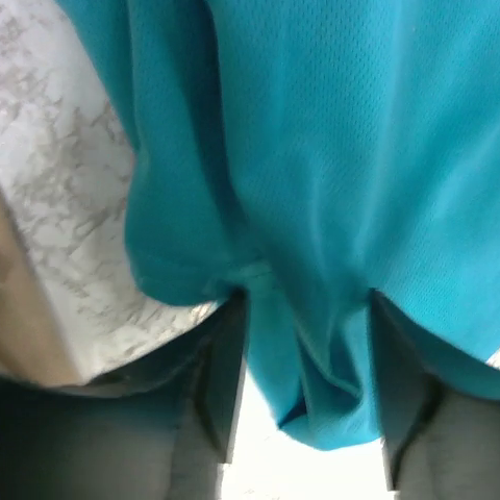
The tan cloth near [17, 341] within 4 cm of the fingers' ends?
no
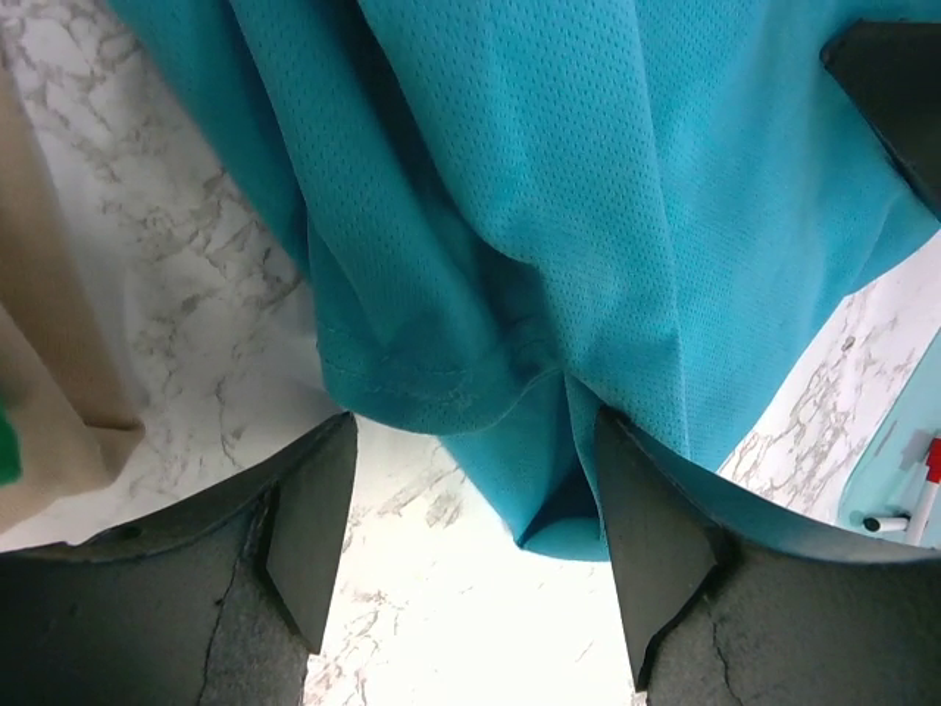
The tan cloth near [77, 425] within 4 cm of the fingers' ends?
no
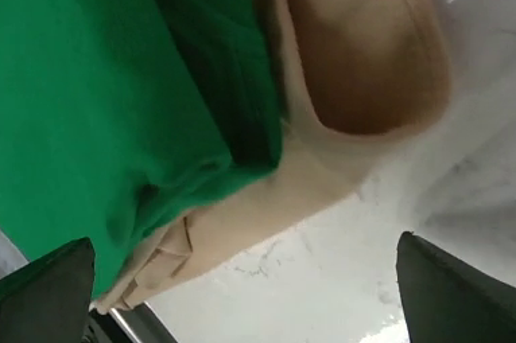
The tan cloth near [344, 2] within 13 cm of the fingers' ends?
yes
